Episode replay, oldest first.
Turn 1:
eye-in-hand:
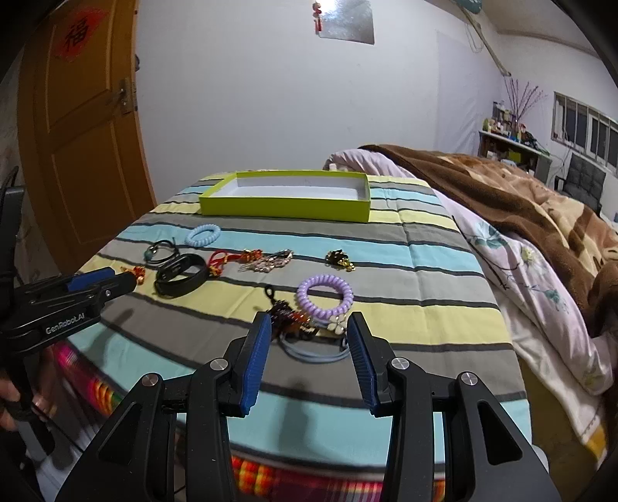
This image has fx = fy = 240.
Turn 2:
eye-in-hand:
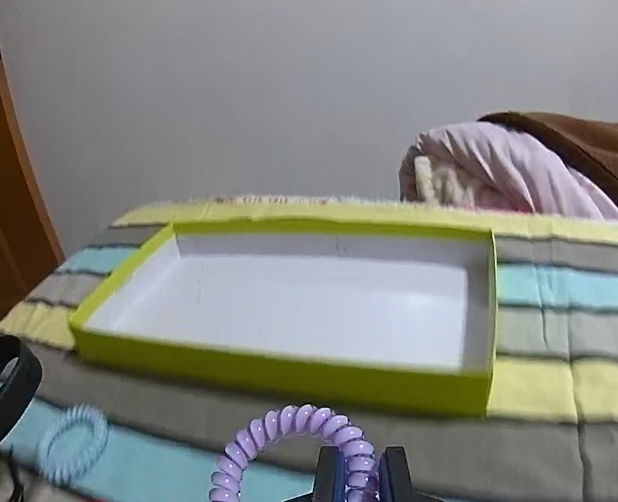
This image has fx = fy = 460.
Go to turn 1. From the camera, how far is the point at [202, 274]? Around 9.3 in.
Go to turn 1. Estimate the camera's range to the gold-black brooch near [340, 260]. Roughly 10.0 in.
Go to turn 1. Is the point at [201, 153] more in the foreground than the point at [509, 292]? No
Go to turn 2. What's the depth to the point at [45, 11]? Close to 40.6 in.
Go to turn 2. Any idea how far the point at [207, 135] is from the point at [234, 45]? The distance is about 10.8 in.
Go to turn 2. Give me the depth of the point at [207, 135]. Maybe 50.9 in.
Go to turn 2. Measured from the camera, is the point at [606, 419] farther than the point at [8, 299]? No
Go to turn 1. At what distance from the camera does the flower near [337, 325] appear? Roughly 6.9 in from the viewpoint.
